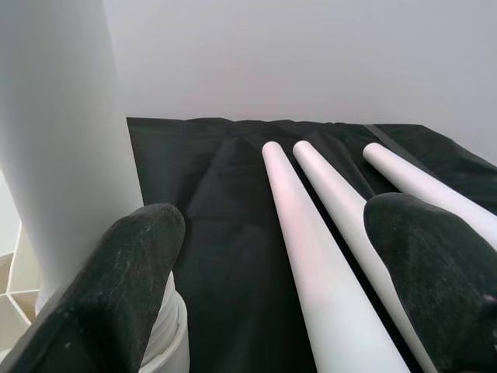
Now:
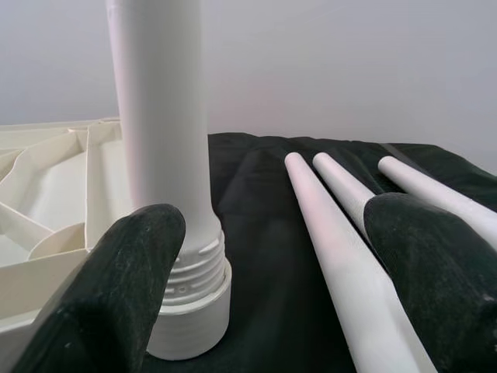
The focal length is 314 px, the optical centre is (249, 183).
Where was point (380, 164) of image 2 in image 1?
[366, 151]
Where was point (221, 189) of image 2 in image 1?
[191, 189]
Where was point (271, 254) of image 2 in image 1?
[242, 271]
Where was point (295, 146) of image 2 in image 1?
[274, 132]
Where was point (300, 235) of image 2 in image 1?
[276, 244]
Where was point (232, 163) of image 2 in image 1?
[206, 155]
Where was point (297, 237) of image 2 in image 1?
[273, 247]
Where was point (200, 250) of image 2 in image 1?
hidden
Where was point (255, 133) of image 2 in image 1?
[230, 117]
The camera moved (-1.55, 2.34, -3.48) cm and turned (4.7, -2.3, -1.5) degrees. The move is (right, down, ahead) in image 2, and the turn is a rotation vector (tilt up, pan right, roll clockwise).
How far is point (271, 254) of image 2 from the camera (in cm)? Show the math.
In image 1: (242, 271)
Lens distortion: small
With the camera's turn undone = (242, 271) rotated by (-4.7, 2.3, 1.5) degrees = (252, 299)
Shift in y = 299 − 254 = 45 px
Pixels from centre = 299 − 183 = 116 px
Depth = (focal length × move down − pixels from centre × move ahead) ÷ shift = (314 × 2.34 − 116 × (-3.48)) ÷ 45 = (734.76 − (-403.68)) ÷ 45 = 1138.44 ÷ 45 = 25.3 cm
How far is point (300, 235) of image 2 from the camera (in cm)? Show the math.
In image 1: (276, 244)
Lens distortion: small
With the camera's turn undone = (276, 244) rotated by (-4.7, 2.3, 1.5) degrees = (287, 272)
Shift in y = 272 − 235 = 37 px
Pixels from centre = 272 − 183 = 89 px
Depth = (focal length × move down − pixels from centre × move ahead) ÷ shift = (314 × 2.34 − 89 × (-3.48)) ÷ 37 = (734.76 − (-309.72)) ÷ 37 = 1044.48 ÷ 37 = 28.2 cm
